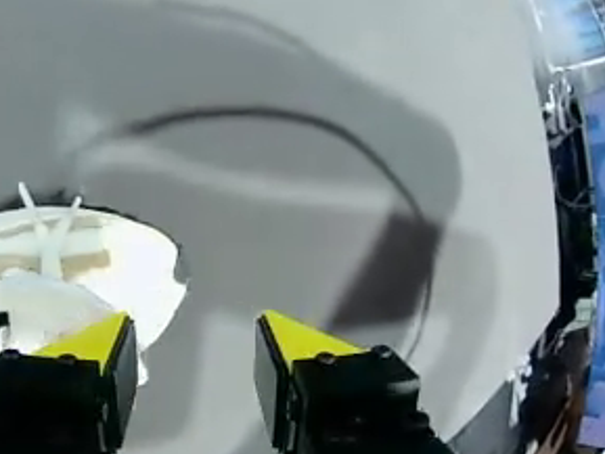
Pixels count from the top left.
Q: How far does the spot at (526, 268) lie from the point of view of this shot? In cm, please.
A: 61.5 centimetres
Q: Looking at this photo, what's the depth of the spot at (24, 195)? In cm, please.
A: 22.6 centimetres
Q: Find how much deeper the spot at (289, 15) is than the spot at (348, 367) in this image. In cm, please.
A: 24.1 centimetres
